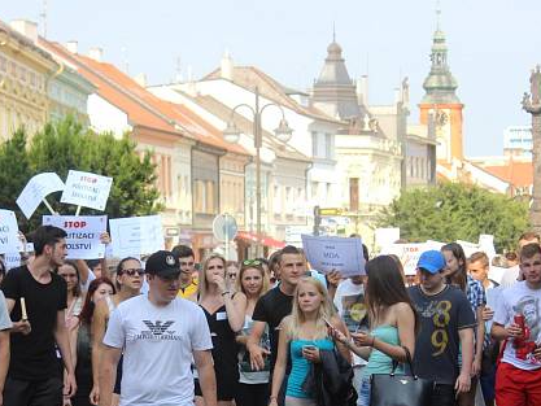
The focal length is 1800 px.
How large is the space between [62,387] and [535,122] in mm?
50366

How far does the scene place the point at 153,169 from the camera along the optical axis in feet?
169

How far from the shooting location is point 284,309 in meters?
13.7

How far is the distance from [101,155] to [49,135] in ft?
5.12

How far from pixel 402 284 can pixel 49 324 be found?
254 cm

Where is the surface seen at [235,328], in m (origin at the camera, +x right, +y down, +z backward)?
(-0.29, 1.05, -14.93)

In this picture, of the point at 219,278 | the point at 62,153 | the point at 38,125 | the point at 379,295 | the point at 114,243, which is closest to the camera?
the point at 379,295

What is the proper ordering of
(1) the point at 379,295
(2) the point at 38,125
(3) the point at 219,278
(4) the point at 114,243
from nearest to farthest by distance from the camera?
(1) the point at 379,295, (3) the point at 219,278, (4) the point at 114,243, (2) the point at 38,125

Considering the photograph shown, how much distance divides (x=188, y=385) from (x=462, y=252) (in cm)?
486

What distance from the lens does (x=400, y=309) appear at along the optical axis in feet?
37.2

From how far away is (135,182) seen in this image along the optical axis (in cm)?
5093

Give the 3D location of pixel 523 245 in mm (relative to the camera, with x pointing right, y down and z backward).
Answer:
(2010, 341, -14356)

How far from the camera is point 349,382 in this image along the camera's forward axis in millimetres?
11922

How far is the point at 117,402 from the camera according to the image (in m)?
10.9

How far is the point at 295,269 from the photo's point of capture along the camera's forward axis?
13516mm

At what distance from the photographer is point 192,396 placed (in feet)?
33.3

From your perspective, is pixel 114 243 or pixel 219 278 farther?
pixel 114 243

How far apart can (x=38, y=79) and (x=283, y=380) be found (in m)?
55.6

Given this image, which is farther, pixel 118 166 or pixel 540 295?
pixel 118 166

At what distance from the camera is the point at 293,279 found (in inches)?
531

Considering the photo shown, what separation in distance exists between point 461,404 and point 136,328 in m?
5.30

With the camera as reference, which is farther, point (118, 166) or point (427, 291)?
point (118, 166)

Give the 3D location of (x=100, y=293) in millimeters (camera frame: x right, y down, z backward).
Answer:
(-1275, 681, -13424)
